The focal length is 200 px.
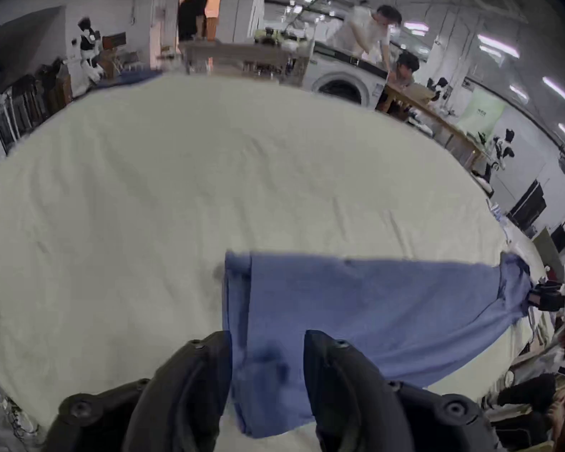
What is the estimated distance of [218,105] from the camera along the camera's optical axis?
0.430 meters

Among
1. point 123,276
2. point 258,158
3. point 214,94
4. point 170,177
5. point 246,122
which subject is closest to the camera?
point 123,276

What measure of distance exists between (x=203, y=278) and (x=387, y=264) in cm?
20.1

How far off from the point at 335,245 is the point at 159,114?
439mm

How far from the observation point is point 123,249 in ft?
0.502

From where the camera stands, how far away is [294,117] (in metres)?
0.466

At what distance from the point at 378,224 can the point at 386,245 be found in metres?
0.035

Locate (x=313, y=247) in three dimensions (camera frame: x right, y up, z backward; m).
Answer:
(0.033, -0.022, -0.214)

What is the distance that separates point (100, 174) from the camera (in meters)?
0.203

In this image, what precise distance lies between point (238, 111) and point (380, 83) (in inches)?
52.47

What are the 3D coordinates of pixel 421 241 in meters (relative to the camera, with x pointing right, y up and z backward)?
(0.220, -0.019, -0.277)

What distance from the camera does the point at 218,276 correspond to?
0.547ft

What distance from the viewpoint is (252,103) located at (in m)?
0.486

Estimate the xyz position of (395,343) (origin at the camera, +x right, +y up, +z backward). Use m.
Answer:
(0.111, -0.108, -0.153)

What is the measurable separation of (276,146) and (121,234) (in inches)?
10.66

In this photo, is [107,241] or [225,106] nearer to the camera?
[107,241]

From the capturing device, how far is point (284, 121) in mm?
429

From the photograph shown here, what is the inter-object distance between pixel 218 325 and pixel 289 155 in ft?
0.902

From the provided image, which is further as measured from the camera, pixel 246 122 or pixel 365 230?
pixel 246 122

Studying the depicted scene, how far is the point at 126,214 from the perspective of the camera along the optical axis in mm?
177

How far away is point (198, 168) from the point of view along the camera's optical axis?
250 millimetres

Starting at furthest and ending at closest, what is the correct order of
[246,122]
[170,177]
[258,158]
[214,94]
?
[214,94] > [246,122] > [258,158] > [170,177]

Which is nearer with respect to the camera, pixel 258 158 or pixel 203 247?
pixel 203 247
